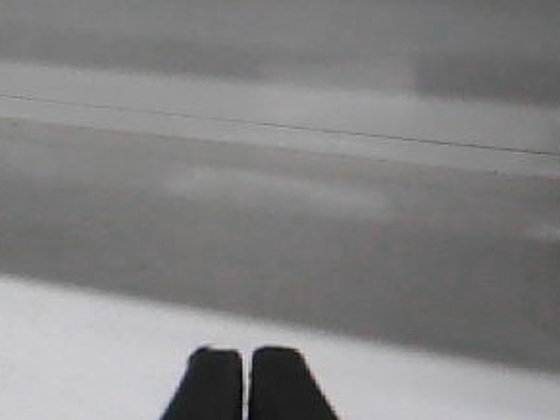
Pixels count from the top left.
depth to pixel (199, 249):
60 cm
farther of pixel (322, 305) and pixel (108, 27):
Pixel (108, 27)
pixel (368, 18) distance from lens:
63 cm
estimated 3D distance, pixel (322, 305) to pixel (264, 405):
44 cm
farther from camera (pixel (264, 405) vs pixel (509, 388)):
Pixel (509, 388)
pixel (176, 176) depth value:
68 cm
